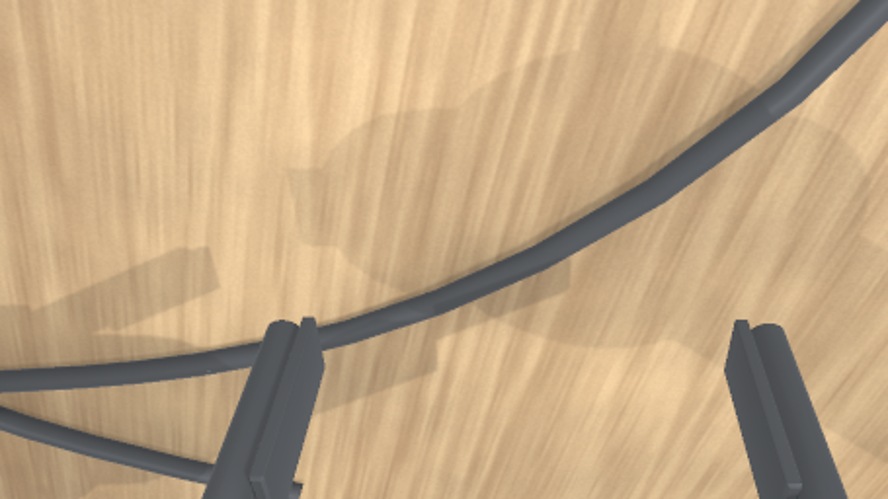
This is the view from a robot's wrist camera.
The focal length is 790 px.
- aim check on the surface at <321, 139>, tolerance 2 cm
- no
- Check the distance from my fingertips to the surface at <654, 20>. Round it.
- approx. 7 cm
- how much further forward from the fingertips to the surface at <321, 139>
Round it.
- approx. 5 cm
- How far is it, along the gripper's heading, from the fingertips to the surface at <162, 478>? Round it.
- approx. 5 cm
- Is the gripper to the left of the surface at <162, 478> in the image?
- no
